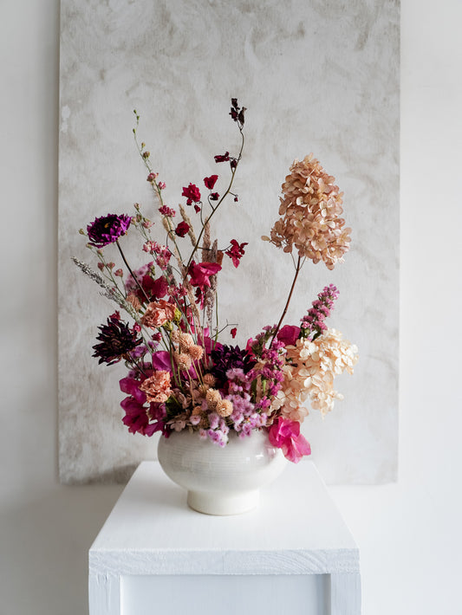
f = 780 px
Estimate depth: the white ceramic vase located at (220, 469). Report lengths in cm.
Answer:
108.8 centimetres.
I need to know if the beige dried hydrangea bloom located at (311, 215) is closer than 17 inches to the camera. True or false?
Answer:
False.
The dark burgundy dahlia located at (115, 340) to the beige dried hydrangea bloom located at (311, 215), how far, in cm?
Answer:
31.9 centimetres.
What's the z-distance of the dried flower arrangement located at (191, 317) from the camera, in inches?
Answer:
45.7 inches.
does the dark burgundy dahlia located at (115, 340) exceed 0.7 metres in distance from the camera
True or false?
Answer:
True.
